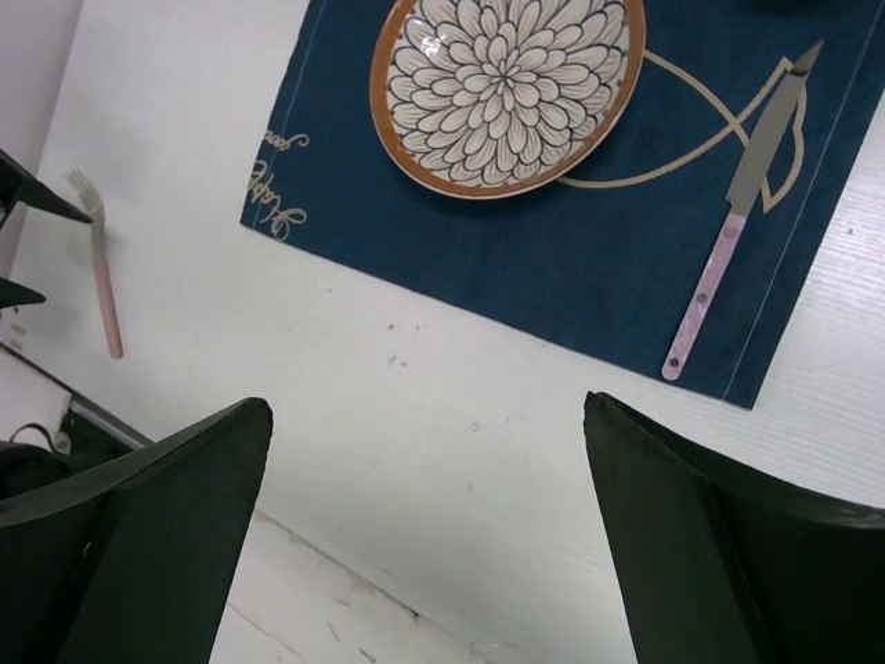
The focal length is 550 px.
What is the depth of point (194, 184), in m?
0.551
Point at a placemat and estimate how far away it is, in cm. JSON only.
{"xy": [588, 262], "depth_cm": 39.1}
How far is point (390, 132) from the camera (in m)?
0.426
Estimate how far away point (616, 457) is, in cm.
12.2
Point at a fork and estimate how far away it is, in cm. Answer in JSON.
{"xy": [90, 199], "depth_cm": 61.1}
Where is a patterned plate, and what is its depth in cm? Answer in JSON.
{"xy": [495, 93], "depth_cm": 41.8}
